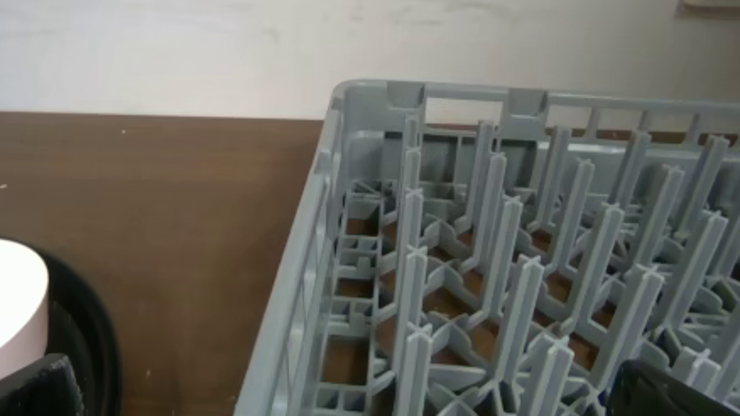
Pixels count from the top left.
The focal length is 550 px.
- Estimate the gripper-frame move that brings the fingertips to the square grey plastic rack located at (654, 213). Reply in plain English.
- Using the gripper's own axes, the move from the fingertips to the square grey plastic rack located at (654, 213) is 0.223 metres right, 0.108 metres down and 0.272 metres forward.
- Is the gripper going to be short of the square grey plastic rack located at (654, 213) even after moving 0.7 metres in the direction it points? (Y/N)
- N
